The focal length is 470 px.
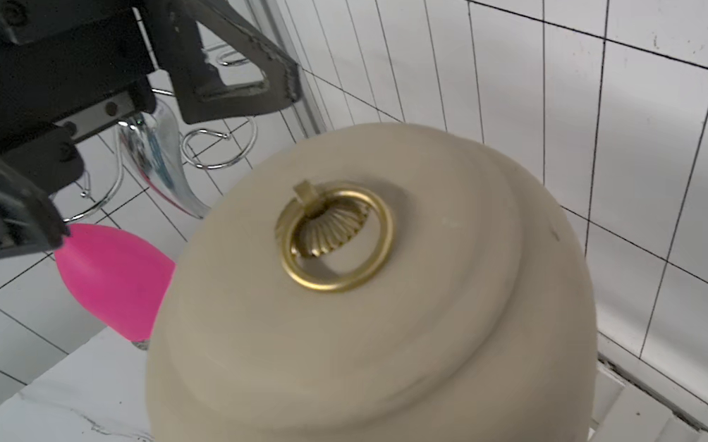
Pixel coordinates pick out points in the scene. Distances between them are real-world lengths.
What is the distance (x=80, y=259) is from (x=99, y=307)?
0.048 meters

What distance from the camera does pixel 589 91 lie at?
0.337 metres

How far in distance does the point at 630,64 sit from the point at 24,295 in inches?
29.91

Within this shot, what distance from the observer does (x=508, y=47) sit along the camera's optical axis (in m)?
0.388

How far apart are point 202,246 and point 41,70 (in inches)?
4.52

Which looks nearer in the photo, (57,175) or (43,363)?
(57,175)

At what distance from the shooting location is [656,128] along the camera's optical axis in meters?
0.302

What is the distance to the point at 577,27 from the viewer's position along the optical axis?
32.1 centimetres

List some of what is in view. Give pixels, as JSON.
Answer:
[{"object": "gold ring knob", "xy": [334, 241]}, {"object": "tan canister", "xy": [371, 373]}]

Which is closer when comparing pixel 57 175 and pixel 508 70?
pixel 57 175

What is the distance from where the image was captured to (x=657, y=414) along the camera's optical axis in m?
0.157

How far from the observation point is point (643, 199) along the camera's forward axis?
34.1cm

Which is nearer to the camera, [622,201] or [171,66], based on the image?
[171,66]

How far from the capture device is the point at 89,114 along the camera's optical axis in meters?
0.207

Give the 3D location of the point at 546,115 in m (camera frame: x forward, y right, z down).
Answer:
(0.391, 0.165, -0.083)

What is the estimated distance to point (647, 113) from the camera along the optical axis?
0.304m

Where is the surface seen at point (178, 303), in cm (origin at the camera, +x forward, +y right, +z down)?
(11.3, -3.6, 1.8)

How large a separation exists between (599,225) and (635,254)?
0.042 metres
